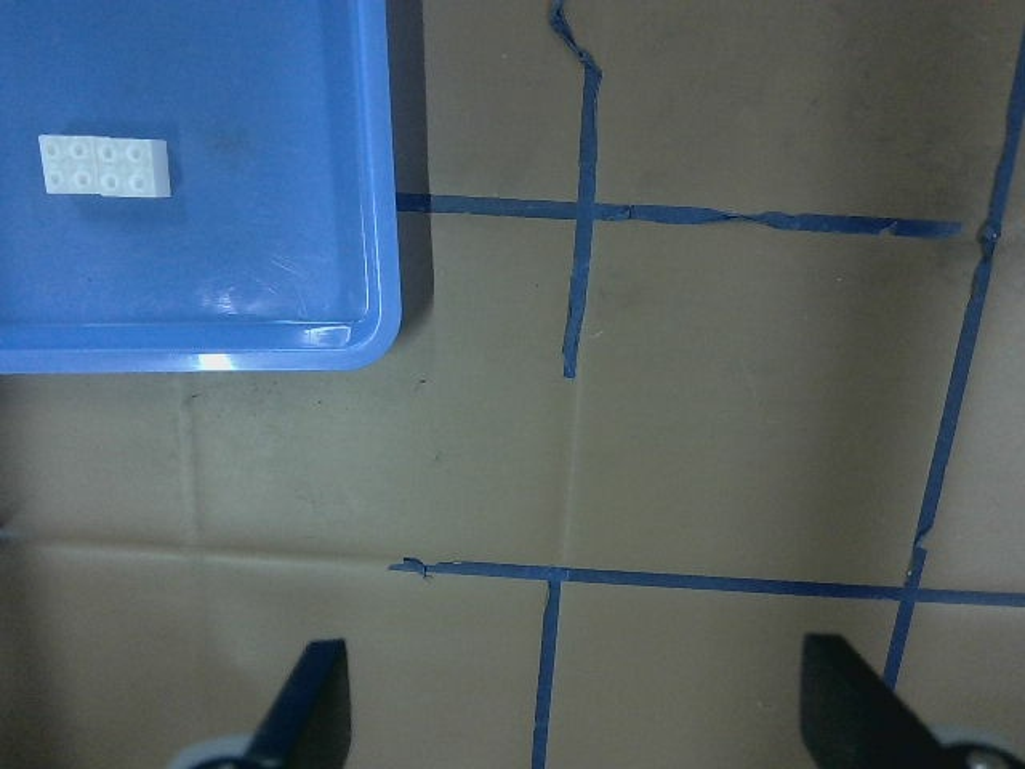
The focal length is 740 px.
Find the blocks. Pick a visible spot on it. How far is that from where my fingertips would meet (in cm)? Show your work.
Where the fingertips would meet: pixel (572, 658), depth ≈ 16.0 cm
Blocks: pixel (104, 165), depth ≈ 41.5 cm
Ahead = object depth - fingertip depth = 41.5 - 16.0 = 25.5 cm
Right of the fingertips ≈ -24.5 cm
Down from the fingertips ≈ -18.0 cm
Straight-line distance = √(ahead² + right² + down²) = √(25.5² + (-24.5)² + (-18.0)²) = 39.7 cm
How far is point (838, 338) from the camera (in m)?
0.45
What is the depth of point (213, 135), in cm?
42.8
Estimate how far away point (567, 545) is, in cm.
49.3
